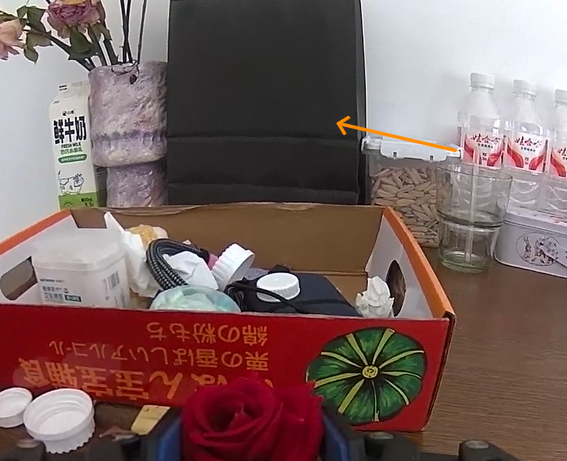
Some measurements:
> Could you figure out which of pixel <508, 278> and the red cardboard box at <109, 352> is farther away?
pixel <508, 278>
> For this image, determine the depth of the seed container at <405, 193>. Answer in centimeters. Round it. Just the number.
52
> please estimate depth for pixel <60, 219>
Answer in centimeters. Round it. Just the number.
41
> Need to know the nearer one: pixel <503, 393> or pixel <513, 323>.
pixel <503, 393>
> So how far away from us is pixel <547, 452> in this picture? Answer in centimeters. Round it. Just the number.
19
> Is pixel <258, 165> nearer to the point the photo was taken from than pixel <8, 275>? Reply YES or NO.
NO
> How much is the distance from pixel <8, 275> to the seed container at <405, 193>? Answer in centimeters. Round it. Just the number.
43
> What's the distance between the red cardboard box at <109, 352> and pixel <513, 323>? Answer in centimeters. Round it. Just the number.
32
